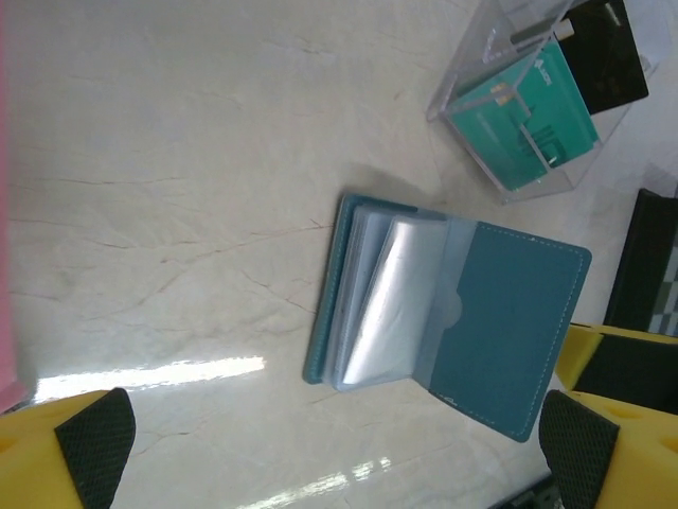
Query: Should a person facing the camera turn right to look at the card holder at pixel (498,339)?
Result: no
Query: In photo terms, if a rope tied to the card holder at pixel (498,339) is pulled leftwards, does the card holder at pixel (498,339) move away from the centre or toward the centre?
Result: toward the centre
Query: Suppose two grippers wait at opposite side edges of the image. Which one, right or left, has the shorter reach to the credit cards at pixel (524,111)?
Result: right
